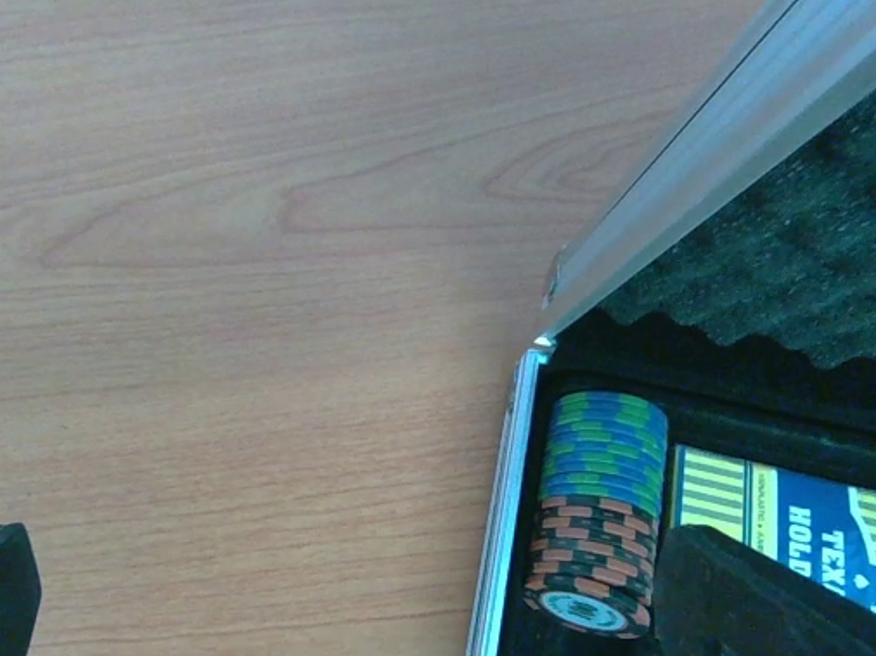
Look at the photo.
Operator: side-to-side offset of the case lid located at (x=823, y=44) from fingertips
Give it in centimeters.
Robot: right 6.8
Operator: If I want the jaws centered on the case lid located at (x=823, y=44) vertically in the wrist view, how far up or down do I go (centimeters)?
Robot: up 6.7
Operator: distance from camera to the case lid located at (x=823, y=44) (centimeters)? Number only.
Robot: 9.6
